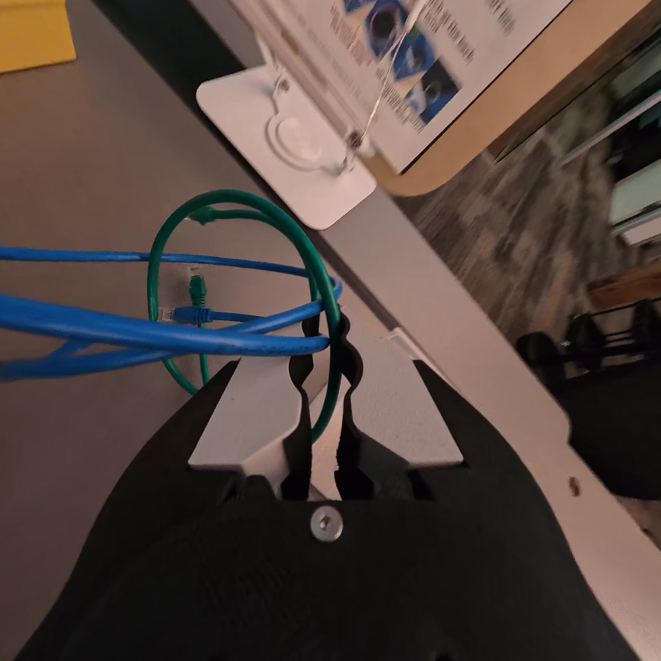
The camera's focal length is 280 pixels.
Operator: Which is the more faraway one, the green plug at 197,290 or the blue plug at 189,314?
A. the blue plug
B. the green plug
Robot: B
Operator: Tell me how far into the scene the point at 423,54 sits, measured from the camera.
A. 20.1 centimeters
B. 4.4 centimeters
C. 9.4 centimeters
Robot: A
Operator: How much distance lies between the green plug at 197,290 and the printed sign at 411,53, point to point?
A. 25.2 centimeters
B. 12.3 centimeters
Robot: A
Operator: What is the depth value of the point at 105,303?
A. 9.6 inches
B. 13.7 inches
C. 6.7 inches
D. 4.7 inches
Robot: A
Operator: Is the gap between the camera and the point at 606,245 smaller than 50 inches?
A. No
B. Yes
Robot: A
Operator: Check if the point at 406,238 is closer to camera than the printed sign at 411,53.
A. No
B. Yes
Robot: A
